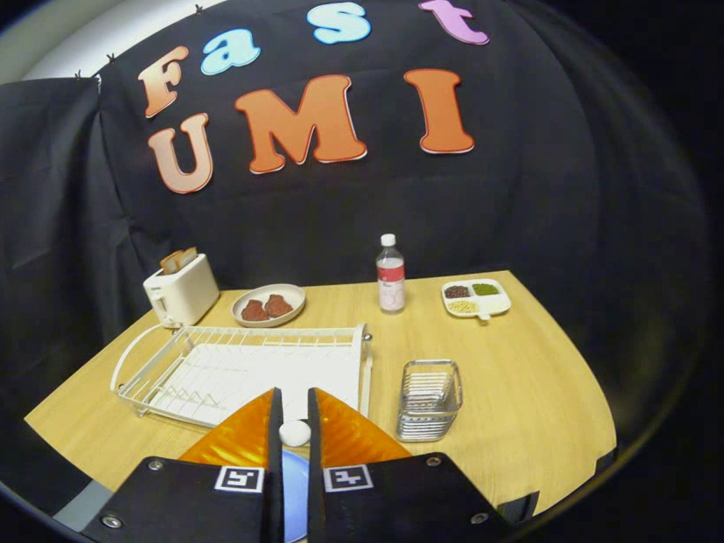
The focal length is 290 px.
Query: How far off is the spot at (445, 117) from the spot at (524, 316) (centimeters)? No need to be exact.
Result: The real-world distance between the spot at (524, 316) and the spot at (445, 117) is approximately 58cm.
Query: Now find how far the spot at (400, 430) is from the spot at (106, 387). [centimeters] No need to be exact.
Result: Measured point to point, the spot at (106, 387) and the spot at (400, 430) are 59cm apart.
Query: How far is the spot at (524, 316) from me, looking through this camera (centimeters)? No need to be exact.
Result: Looking through the camera, the spot at (524, 316) is about 54cm away.
